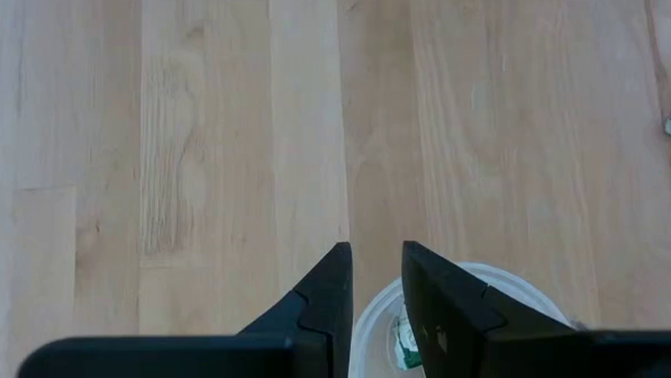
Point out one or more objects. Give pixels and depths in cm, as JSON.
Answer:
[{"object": "packet", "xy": [405, 342], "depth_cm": 20.5}]

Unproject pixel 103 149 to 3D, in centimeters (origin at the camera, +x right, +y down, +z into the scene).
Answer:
(-16.0, -2.8, 25.1)

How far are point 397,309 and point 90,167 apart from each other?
0.741 ft

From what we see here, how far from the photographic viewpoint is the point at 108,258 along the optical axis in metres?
0.242

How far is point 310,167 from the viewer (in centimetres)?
23.1

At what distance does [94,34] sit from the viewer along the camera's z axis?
262 mm

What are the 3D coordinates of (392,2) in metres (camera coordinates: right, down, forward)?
(0.037, -0.121, 0.236)

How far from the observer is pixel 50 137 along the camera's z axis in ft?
0.846

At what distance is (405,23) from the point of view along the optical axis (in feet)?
0.765

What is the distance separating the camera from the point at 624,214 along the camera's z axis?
20.4cm

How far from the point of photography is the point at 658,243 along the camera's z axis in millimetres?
200

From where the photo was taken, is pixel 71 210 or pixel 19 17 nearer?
pixel 71 210

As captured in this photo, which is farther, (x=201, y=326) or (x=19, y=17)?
(x=19, y=17)

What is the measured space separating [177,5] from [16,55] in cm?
12.8

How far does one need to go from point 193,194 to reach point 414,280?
0.187 meters

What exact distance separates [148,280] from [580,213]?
0.882 ft

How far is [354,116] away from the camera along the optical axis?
0.757 feet

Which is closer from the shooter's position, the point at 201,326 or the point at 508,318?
the point at 508,318
